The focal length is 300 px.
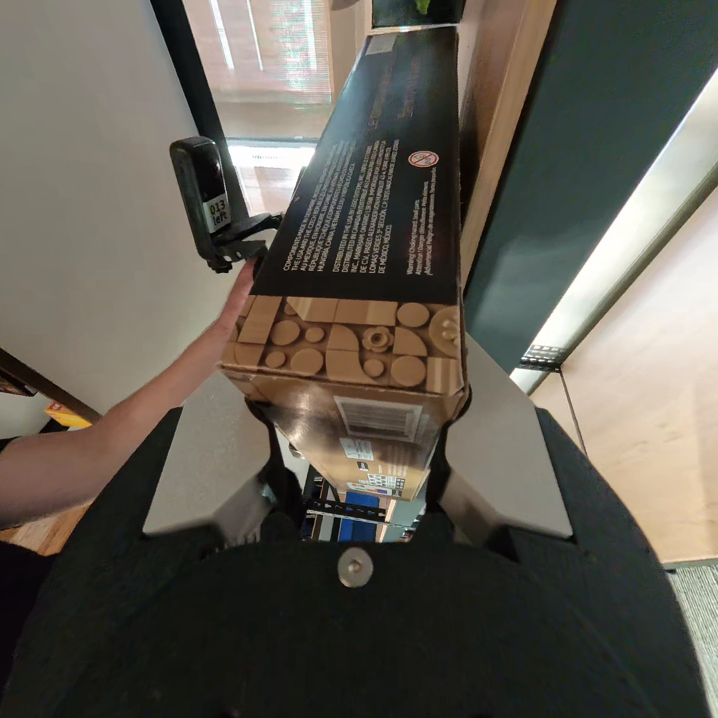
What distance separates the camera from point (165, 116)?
1.889ft

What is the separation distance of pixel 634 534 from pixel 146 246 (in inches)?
28.06

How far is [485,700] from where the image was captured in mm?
37

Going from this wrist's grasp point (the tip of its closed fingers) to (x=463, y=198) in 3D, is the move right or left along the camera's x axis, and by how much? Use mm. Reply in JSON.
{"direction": "right", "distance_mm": 52}

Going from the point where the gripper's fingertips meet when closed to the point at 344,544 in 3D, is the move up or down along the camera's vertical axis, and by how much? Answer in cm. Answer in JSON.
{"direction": "down", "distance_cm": 4.6}

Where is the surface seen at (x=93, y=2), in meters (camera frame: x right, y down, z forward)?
(-0.380, -0.511, 0.431)

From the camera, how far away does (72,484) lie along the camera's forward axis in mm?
324

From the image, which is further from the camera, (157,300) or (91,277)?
(157,300)

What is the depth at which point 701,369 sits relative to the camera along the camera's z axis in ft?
1.952

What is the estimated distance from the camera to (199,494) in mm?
64

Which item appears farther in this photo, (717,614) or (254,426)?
(717,614)

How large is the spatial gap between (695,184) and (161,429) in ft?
3.289

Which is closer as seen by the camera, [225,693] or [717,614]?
[225,693]

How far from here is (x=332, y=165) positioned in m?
0.114

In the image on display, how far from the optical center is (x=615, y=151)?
0.114 meters

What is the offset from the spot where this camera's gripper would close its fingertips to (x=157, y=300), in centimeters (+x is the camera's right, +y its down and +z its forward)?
(-39.7, -10.0, 44.2)

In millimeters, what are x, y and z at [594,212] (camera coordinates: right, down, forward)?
(103, -64, 131)

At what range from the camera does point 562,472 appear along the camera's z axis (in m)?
0.070

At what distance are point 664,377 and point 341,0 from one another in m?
0.890

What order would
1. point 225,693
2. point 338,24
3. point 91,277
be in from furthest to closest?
1. point 338,24
2. point 91,277
3. point 225,693

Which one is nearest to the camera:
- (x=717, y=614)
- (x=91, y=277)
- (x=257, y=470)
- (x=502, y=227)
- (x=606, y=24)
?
(x=257, y=470)

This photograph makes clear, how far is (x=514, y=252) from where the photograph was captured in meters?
0.152

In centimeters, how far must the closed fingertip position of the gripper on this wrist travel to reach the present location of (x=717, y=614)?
100.6

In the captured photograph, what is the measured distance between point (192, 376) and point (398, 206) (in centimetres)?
33.8

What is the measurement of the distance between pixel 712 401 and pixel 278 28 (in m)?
1.091

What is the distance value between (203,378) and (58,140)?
1.278 ft

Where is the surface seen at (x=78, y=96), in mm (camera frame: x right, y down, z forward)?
(-395, -370, 424)
